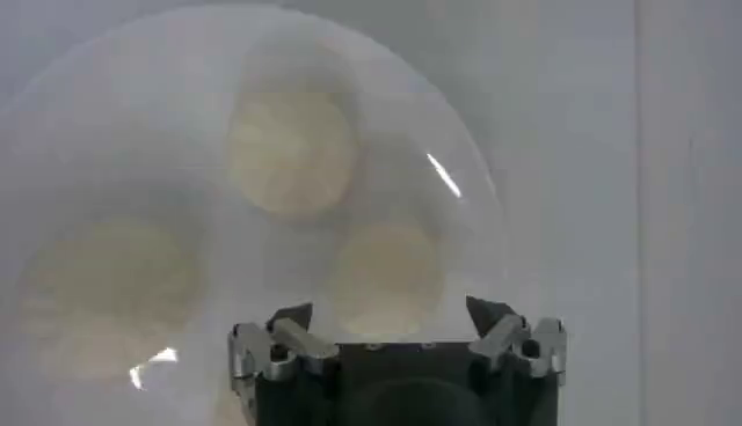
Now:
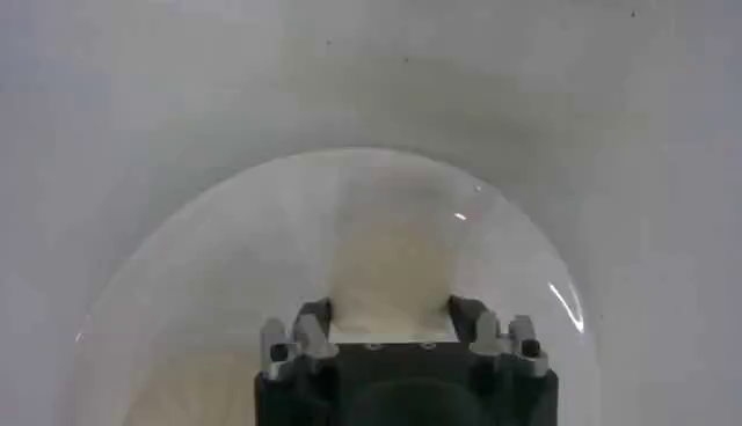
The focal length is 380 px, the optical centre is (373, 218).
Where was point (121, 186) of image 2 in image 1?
out of view
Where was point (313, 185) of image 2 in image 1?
[192, 47]
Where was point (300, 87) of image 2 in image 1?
out of view
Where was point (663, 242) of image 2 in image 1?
[547, 103]
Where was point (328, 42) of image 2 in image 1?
out of view
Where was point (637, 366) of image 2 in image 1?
[537, 217]
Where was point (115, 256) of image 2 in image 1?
out of view
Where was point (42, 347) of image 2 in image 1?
out of view
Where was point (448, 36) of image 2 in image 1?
out of view
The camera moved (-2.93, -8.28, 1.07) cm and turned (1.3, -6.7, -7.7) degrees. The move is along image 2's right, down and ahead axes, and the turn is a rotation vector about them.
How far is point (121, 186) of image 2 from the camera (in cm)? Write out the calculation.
Same point in image 1: out of view, so can't triangulate
Depth ≈ 20.5 cm
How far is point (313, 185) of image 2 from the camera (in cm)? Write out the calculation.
Same point in image 1: (192, 47)
Lens distortion: small
Without the rotation = (192, 47) rotated by (-1.3, 6.7, 7.7) degrees = (267, 46)
Disparity in y = 46 − 185 = -139 px
Pixels from centre = 46 − 218 = -172 px
Depth = (focal length × move down − pixels from centre × move ahead) / disparity = (380 × (-8.28) − (-172) × 1.07) / (-139) = (-3146.4 − (-184.04)) / (-139) = -2962.36 / (-139) = 21.3 cm
